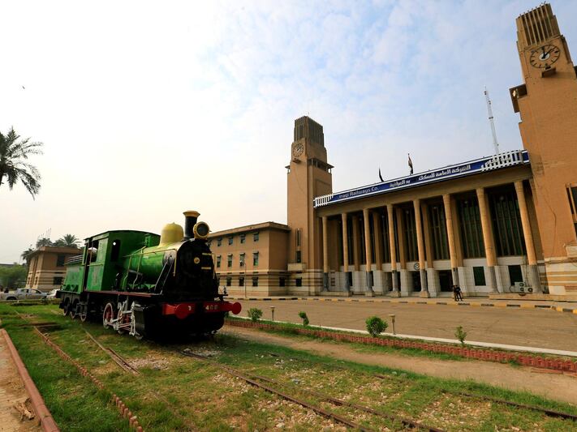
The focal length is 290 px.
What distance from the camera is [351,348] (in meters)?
9.56

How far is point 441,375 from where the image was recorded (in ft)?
22.0

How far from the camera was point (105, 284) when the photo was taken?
13052mm

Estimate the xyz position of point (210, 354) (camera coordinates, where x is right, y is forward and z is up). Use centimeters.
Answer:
(-232, 873, -416)

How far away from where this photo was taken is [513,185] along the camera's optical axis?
94.7 feet

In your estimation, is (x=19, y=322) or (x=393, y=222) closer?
(x=19, y=322)

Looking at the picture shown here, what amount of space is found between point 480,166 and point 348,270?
20.0 metres

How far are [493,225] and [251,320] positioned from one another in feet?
97.1

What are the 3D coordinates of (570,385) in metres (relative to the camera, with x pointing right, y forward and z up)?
(5.85, 5.80, -3.52)

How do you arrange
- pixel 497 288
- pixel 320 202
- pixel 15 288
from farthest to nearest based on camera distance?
pixel 15 288 > pixel 320 202 > pixel 497 288

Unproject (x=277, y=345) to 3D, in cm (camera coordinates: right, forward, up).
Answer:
(-38, 995, -447)

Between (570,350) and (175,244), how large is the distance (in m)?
13.3

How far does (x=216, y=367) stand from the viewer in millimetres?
7350

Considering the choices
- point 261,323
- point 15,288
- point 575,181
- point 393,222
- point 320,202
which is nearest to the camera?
point 261,323

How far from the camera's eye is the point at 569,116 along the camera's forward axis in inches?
964

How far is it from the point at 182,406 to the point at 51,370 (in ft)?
14.5

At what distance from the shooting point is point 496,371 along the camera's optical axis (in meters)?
6.87

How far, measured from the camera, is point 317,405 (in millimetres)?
5012

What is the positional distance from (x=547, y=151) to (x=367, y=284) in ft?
76.3

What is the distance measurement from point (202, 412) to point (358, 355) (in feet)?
17.3

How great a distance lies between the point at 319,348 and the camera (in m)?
9.71

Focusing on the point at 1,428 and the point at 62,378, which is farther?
the point at 62,378

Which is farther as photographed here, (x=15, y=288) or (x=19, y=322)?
(x=15, y=288)
